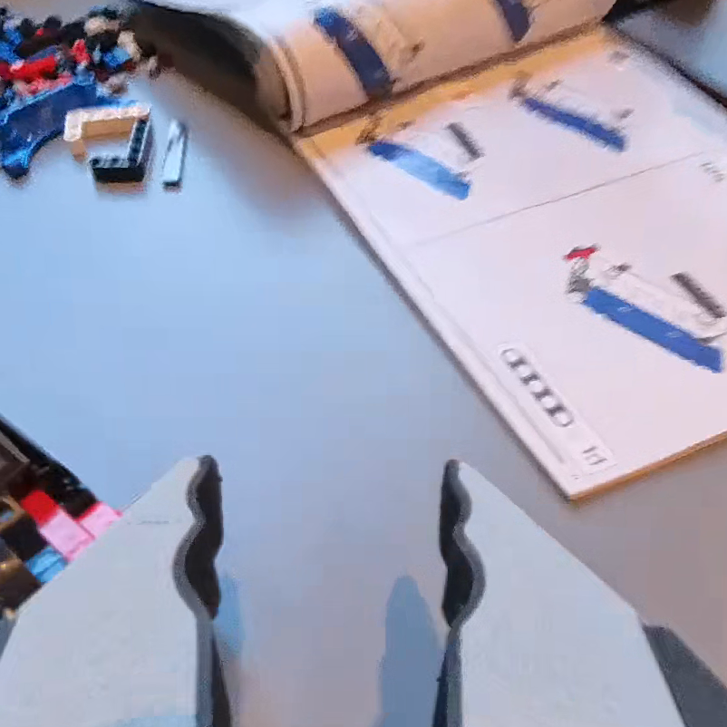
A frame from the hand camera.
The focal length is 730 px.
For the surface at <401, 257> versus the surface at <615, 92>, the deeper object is the surface at <615, 92>.
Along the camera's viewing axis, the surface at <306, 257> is 0.318 m out.
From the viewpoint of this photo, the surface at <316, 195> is 0.349 m away.
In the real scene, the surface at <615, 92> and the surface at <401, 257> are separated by 0.164 m, point to point.
